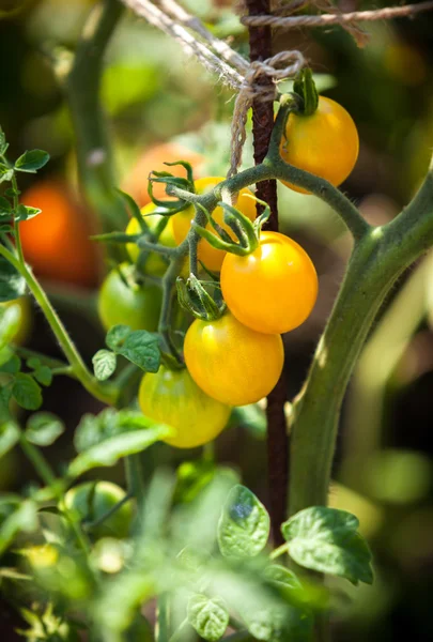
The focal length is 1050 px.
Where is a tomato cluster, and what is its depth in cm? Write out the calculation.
Position in the image: (244, 287)
Endpoints: (167, 441), (330, 101)
Size in the image = √((330 − 167)² + (441 − 101)²) = 377 px
Physical size ≈ 10.0 cm
Depth = focal length × physical size ÷ size in the image = 1050 × 10.0 ÷ 377 = 27.9 cm
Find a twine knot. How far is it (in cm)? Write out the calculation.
Position in the image: (261, 92)
Endpoints: (228, 177), (283, 51)
Size in the image = √((283 − 228)² + (177 − 51)²) = 137 px
Physical size ≈ 3.6 cm
Depth = focal length × physical size ÷ size in the image = 1050 × 3.6 ÷ 137 = 27.6 cm
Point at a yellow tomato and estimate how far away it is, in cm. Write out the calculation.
Position in the image: (233, 360)
Endpoints: (185, 339), (277, 379)
Size in the image = √((277 − 185)² + (379 − 339)²) = 100 px
Physical size ≈ 2.6 cm
Depth = focal length × physical size ÷ size in the image = 1050 × 2.6 ÷ 100 = 27.3 cm
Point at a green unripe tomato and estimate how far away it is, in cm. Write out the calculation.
Position in the image: (101, 505)
Endpoints: (71, 488), (129, 526)
Size in the image = √((129 − 71)² + (526 − 488)²) = 69 px
Physical size ≈ 2.4 cm
Depth = focal length × physical size ÷ size in the image = 1050 × 2.4 ÷ 69 = 36.5 cm
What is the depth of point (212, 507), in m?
0.31
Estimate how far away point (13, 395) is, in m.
0.29
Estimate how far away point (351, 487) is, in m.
0.49
